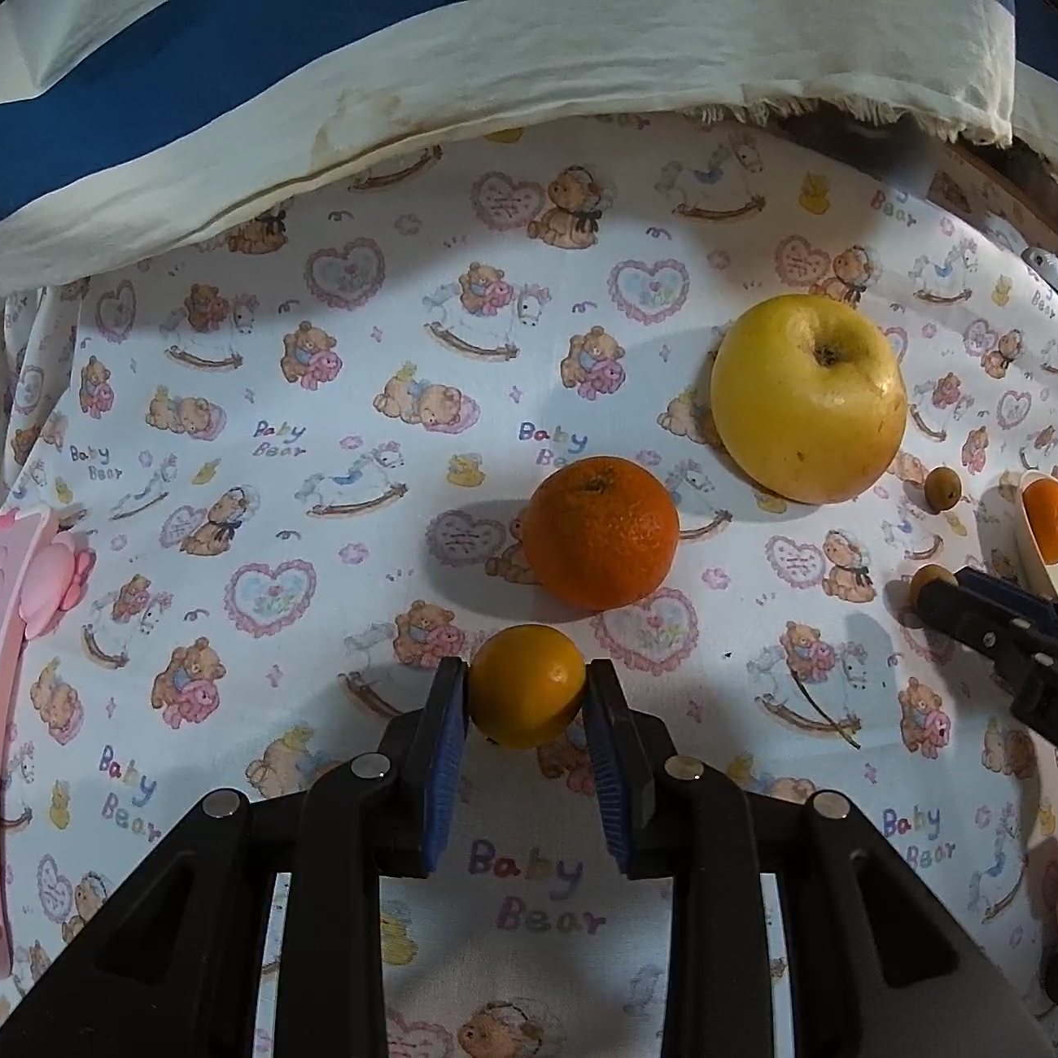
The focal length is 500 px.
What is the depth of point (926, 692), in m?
0.140
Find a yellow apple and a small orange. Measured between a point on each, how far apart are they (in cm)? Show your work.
Yellow apple: pixel (809, 395), depth ~ 14.8 cm
Small orange: pixel (601, 526), depth ~ 14.1 cm
Gap across the image ~ 9.1 cm
Depth gap = 14.8 - 14.1 = 0.7 cm
Total distance = sqrt(gap across the image**2 + depth gap**2) = sqrt(9.1**2 + 0.7**2) = 9.1 cm
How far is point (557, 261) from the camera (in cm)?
18.5
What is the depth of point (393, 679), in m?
0.146
